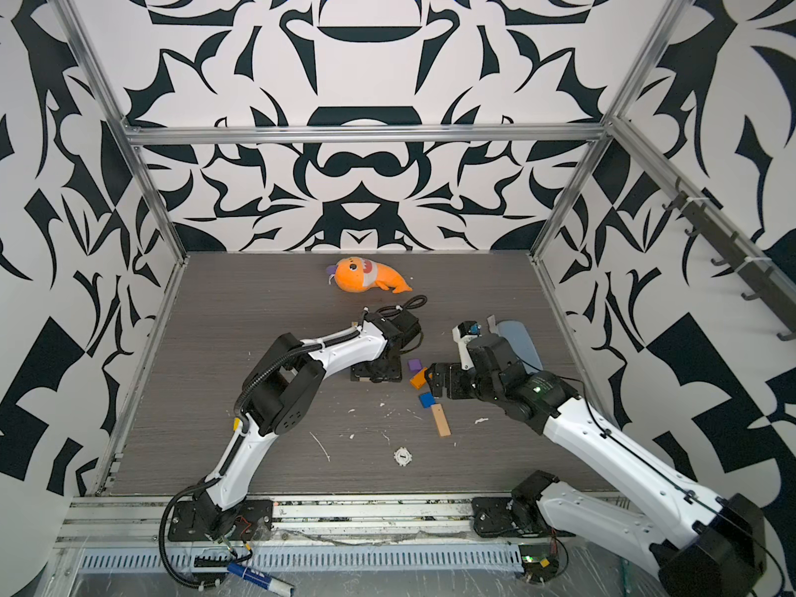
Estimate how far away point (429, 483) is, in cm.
80.1
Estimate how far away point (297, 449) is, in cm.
84.3
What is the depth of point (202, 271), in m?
1.24
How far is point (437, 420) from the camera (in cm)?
87.4
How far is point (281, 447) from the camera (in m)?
0.85
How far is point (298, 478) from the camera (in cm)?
80.7
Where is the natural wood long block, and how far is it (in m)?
(441, 418), 0.883 m
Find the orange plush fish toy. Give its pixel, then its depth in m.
(350, 274), 1.066 m
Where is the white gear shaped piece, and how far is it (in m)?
(402, 455), 0.833 m
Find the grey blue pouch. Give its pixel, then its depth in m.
(516, 334), 1.014 m
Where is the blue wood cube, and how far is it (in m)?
(427, 400), 0.903 m
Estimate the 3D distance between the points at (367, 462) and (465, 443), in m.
0.23
